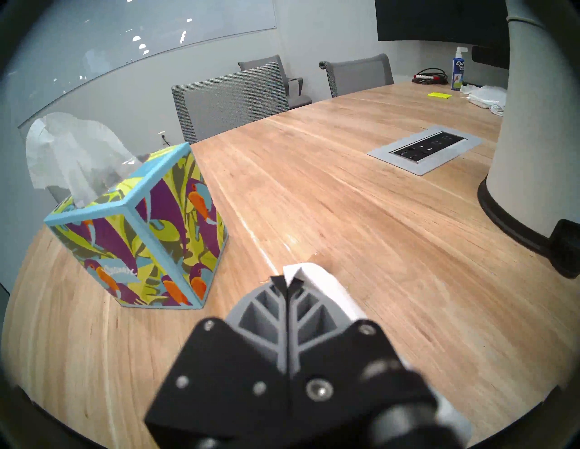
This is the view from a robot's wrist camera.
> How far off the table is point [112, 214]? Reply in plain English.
Its height is 0.123 meters.
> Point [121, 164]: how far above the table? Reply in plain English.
Its height is 0.139 meters.
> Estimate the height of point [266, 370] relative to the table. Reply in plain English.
It's 0.118 meters up.
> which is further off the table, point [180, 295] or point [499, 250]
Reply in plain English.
Point [180, 295] is higher.
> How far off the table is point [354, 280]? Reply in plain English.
It's 0.000 meters up.
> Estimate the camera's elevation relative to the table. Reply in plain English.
The camera is at 0.185 meters.
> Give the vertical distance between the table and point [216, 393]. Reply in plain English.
It's 0.123 meters up.
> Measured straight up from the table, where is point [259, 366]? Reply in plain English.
Its height is 0.117 meters.
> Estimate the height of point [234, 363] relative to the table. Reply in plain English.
It's 0.118 meters up.
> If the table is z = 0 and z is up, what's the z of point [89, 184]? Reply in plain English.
It's 0.138 meters up.
